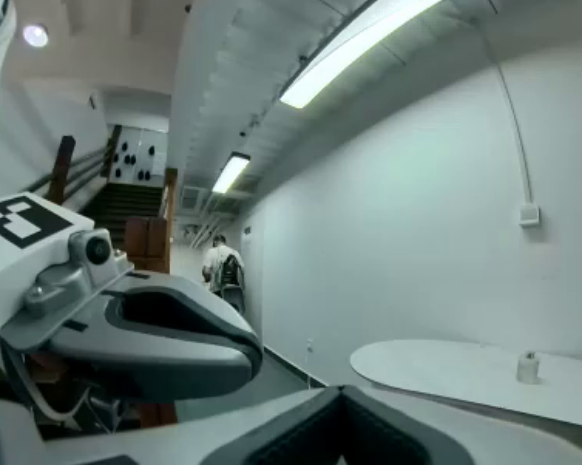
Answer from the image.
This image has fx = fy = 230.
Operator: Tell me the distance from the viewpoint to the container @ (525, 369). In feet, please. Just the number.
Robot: 1.3
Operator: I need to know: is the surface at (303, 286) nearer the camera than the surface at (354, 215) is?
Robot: no
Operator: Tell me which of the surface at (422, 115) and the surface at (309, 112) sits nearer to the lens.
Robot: surface at (422, 115)
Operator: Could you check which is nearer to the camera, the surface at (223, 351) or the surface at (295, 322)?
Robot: surface at (223, 351)
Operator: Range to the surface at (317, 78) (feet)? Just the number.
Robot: 4.4
